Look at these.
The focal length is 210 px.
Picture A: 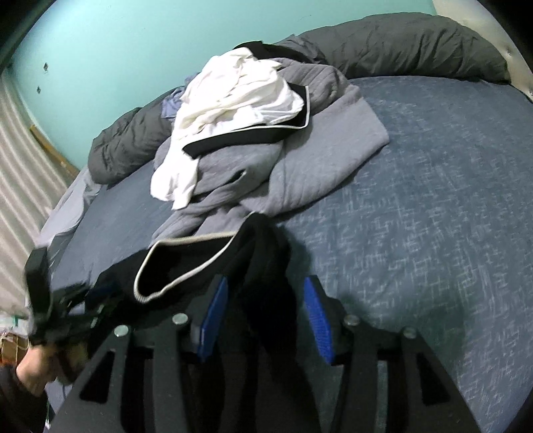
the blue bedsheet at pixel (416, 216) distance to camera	16.1 cm
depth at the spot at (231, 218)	24.7 cm
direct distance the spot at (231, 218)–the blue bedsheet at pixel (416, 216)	20.7 cm
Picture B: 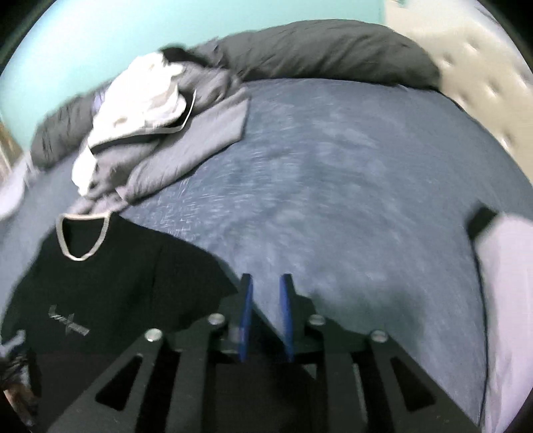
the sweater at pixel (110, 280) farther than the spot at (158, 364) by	11.8 cm
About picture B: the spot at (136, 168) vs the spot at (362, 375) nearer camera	the spot at (362, 375)
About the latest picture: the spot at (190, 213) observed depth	23.5 cm
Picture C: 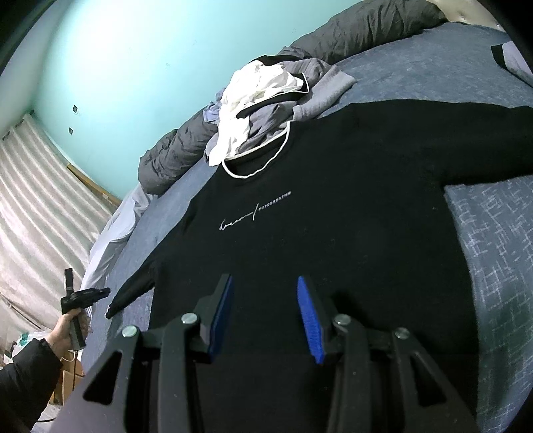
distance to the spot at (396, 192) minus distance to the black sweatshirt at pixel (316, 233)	-4.0 cm
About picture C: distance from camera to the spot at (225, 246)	26.5 cm
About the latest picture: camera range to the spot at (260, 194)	28.2 cm
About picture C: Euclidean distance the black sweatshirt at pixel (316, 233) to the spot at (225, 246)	13.2 cm
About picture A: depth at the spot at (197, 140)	26.6 cm
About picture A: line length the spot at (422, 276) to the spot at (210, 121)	33.1 cm
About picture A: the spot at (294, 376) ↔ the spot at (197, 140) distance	30.4 cm
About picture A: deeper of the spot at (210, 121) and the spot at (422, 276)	the spot at (210, 121)
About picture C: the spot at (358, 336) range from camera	6.5 cm
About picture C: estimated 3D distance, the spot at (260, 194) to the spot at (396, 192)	18.3 cm
